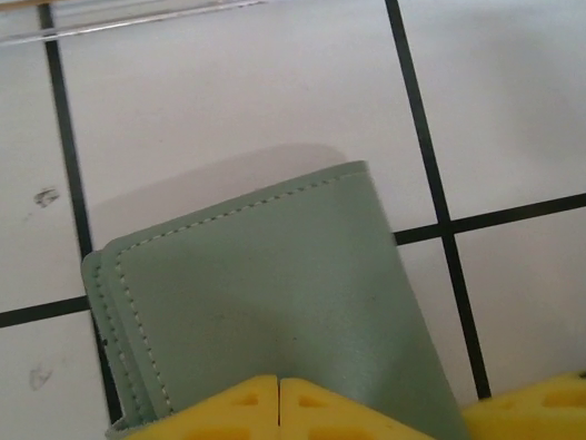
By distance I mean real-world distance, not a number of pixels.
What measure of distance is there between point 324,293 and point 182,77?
0.073 m

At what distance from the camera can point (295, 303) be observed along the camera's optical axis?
10.1cm

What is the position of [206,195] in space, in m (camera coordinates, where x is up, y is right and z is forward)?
(0.007, -0.024, 0.122)

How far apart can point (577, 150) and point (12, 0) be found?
166 mm

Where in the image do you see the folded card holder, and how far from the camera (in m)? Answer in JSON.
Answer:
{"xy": [264, 294], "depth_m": 0.100}

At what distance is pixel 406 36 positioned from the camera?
135 mm

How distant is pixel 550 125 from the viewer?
0.447 ft

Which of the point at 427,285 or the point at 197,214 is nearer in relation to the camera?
the point at 197,214

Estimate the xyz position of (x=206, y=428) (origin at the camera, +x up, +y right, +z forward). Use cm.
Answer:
(-3.4, -1.4, 6.9)

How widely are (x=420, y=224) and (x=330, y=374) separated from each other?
2.06 inches

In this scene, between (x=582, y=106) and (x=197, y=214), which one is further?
(x=582, y=106)

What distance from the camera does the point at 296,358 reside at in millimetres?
99

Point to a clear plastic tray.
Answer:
[87,20]

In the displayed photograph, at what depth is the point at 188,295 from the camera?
98 millimetres

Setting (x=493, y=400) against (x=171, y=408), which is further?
(x=493, y=400)

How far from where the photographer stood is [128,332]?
96 millimetres

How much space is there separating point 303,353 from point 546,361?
0.076 metres

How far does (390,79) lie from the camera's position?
0.132 metres

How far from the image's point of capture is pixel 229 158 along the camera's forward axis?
124mm

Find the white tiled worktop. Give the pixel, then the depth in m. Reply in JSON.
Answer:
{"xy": [232, 103], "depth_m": 0.126}
